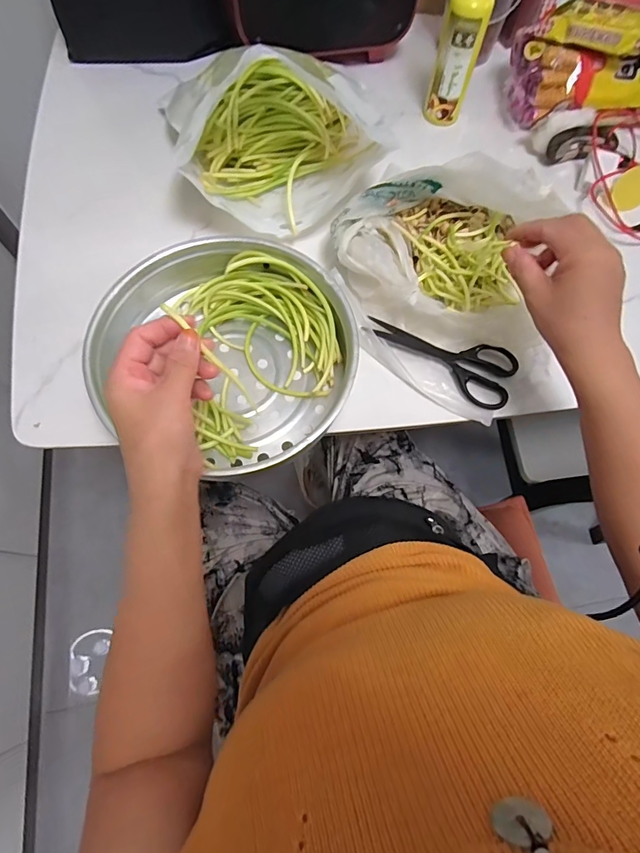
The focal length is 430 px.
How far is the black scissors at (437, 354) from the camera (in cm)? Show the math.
Opposite edges: (373, 332), (518, 366)
Physical size across the view ~ 16.5 cm
Size in the image = sqrt((518 - 373)**2 + (366 - 332)**2) = 149 px
Distance = focal length * physical size / size in the image = 430 * 16.5 / 149 = 47.6 cm
